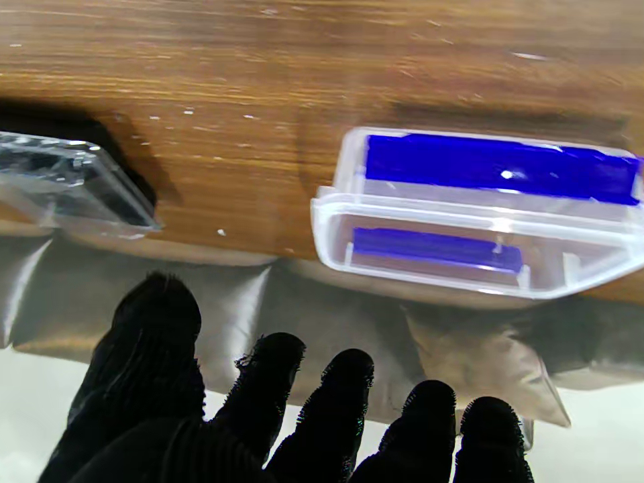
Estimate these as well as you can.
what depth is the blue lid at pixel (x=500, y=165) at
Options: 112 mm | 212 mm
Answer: 212 mm
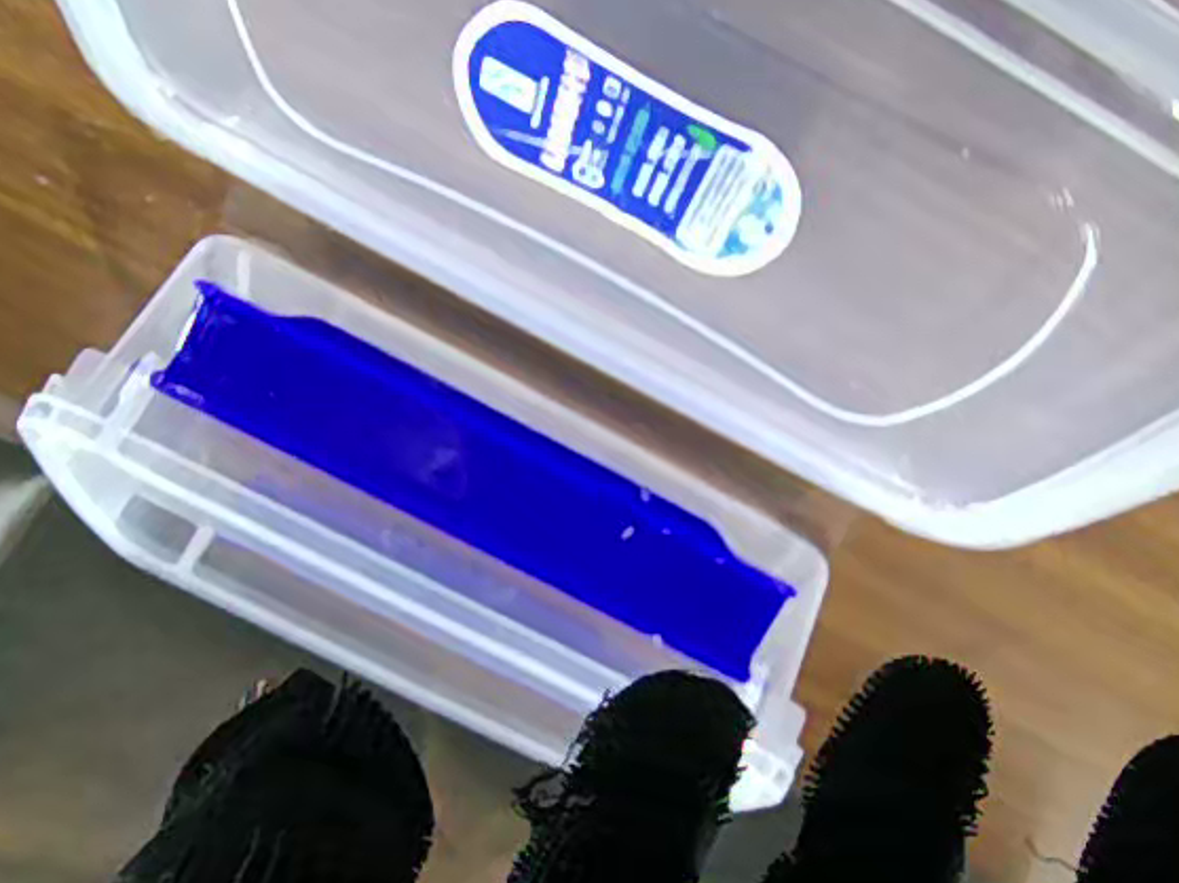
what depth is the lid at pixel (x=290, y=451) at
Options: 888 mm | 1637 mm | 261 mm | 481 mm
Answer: 261 mm
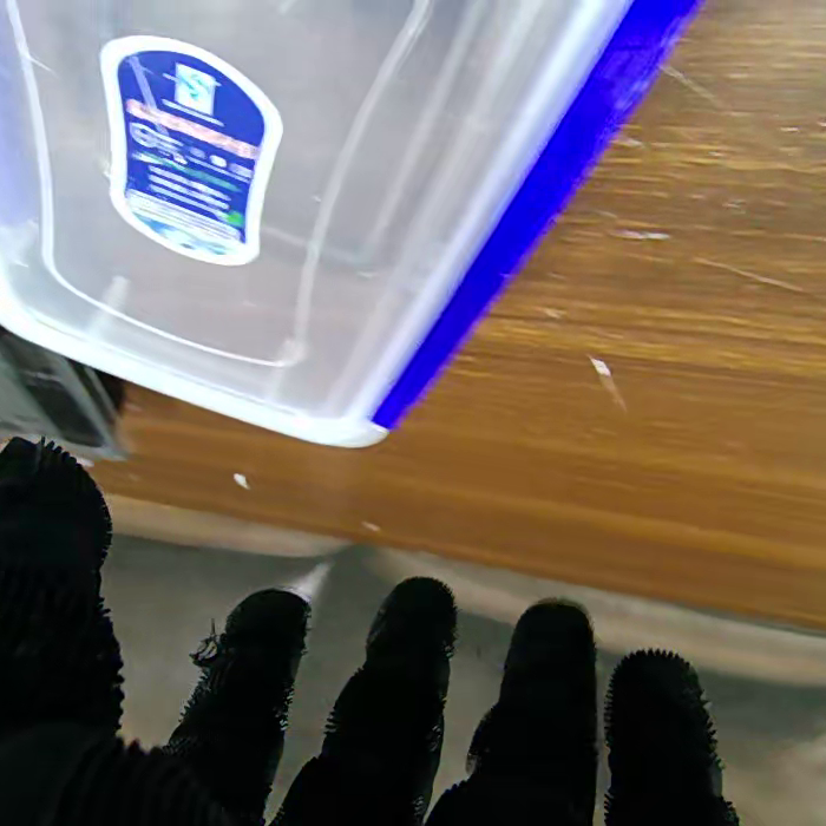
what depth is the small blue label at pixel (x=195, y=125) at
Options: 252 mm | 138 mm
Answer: 138 mm
